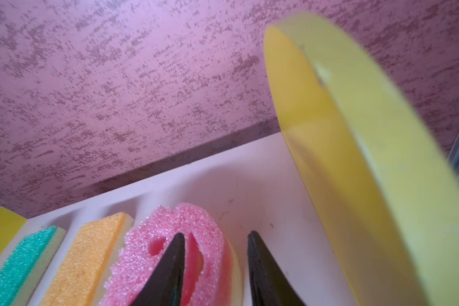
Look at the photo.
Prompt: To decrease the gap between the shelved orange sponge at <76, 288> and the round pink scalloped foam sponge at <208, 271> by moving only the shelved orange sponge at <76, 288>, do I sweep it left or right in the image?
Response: Right.

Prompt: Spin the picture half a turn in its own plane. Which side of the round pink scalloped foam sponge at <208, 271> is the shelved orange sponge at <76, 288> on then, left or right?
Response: Right.

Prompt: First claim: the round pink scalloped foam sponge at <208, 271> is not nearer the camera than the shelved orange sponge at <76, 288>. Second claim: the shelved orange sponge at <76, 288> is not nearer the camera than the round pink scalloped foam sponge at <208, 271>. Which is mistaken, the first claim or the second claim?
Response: The first claim.

